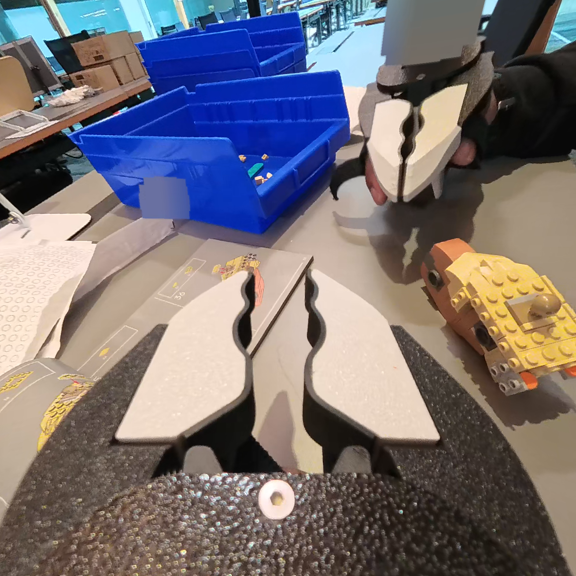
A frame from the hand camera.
farther item, the point at (258,151) vs the point at (456,201):
point at (258,151)
the point at (279,318) or the point at (556,122) farther away:
point at (556,122)
the point at (52,133) vs the point at (236,354) closest:
point at (236,354)
the point at (320,161) distance to camera (centimeters):
35.6
